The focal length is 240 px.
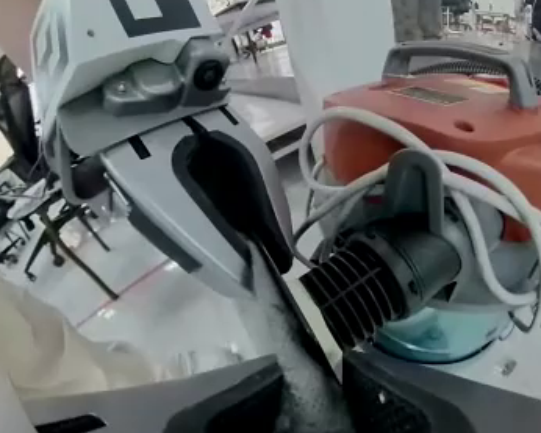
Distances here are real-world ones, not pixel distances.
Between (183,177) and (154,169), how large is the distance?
0.57 inches

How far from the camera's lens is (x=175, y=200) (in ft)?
0.357

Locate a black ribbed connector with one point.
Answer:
(374, 272)

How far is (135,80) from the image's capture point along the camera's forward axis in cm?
10.8

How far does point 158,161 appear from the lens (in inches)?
4.44

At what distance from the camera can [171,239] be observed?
107 mm

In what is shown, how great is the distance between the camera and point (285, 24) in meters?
0.608

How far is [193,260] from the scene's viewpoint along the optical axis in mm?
109

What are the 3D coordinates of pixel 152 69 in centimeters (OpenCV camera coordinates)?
(-6.3, -7.6, 11.2)

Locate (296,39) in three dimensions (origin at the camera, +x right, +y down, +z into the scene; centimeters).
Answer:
(5.2, -51.7, 61.1)

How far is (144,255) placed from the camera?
952 millimetres

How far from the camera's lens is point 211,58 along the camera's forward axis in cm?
12.2
